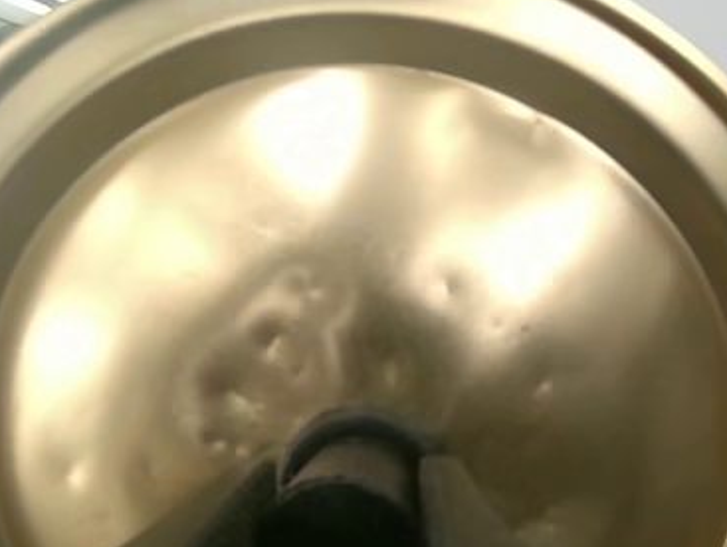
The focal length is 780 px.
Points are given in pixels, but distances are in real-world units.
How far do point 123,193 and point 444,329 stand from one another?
0.07 m

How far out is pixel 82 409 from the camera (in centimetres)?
16.3

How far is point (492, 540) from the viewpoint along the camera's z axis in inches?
3.56

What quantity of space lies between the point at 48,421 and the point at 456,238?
0.09m

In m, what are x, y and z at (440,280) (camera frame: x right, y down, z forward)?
(0.016, 0.002, 0.156)

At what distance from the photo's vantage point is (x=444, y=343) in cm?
15.4

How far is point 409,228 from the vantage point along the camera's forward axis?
157mm

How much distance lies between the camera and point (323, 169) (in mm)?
159

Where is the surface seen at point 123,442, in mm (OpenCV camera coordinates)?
(-49, 35, 161)

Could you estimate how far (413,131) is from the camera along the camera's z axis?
15.8 cm

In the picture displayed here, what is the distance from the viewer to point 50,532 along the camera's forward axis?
0.533 ft

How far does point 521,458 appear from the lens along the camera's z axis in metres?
0.15

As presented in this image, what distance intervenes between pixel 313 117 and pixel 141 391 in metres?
0.07

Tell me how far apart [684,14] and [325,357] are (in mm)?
312

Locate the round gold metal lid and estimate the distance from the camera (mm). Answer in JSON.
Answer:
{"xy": [387, 179], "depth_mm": 158}
